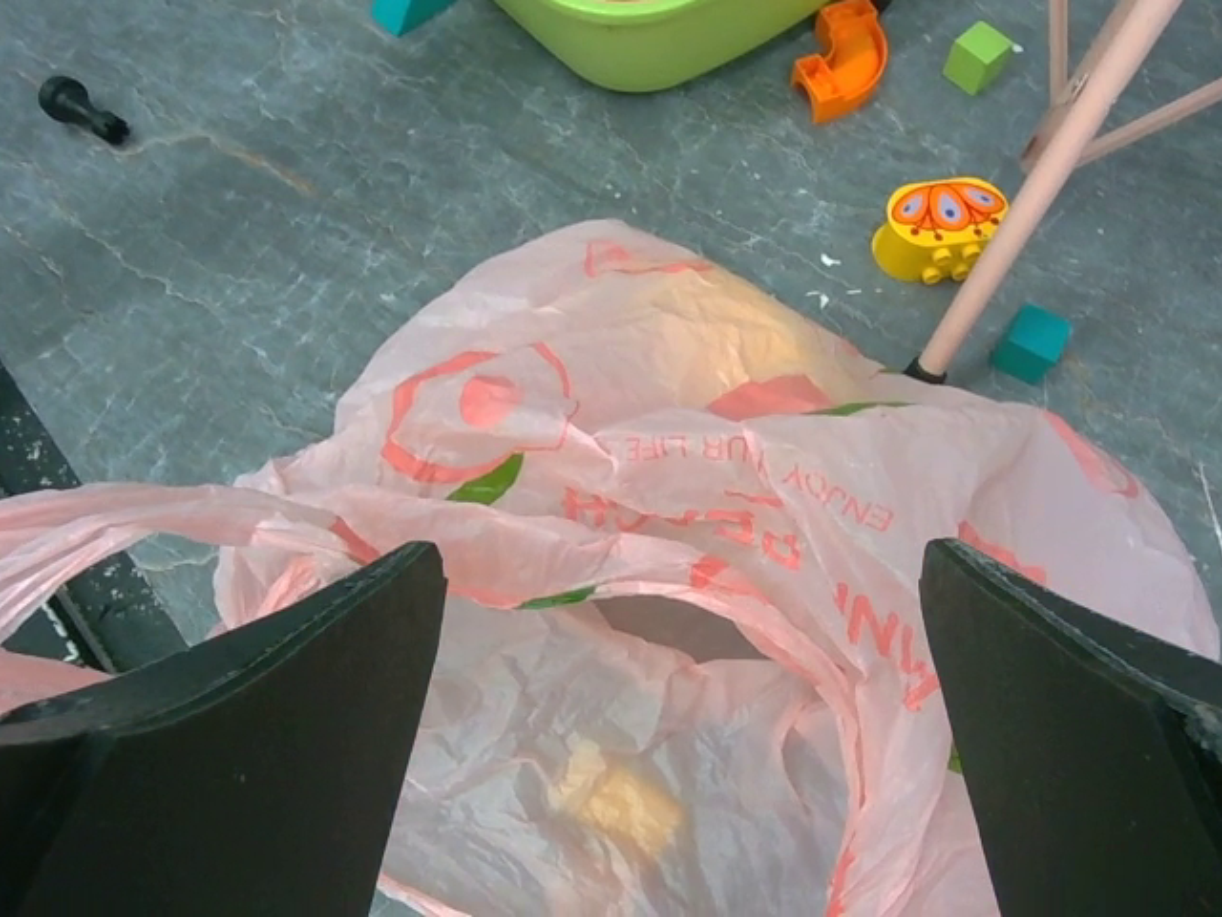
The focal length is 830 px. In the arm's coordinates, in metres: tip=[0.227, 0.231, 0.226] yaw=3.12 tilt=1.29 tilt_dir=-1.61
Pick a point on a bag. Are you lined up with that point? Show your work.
Bag: at (678, 482)
Spot straight below the gripper: (660, 691)
Offset right in the picture ≈ 0.003 m
Offset up in the picture ≈ 0.052 m
Picture right, in the arm's axes = (cos(yaw), sin(yaw)) = (cos(3.12), sin(3.12)) = (-1.000, 0.022)
Picture up, in the arm's axes = (-sin(yaw), cos(yaw)) = (-0.022, -1.000)
Move = offset right * picture right + offset up * picture up = 0.003 * (-1.000, 0.022) + 0.052 * (-0.022, -1.000) = (-0.004, -0.052) m
Goal = tip + move = (0.227, 0.231) + (-0.004, -0.052) = (0.223, 0.179) m
Length of the move = sqrt((-0.004)^2 + (-0.052)^2) = 0.052 m
Lined up (within 0.02 m)? 0.052 >= 0.02, so no
